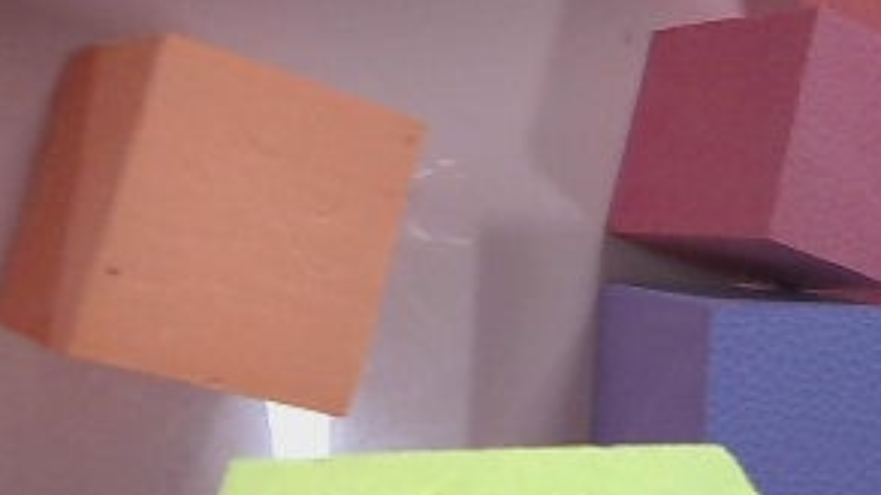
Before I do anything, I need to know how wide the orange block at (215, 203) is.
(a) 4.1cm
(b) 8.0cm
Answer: b
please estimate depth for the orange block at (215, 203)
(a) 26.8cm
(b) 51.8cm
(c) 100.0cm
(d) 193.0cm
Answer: a
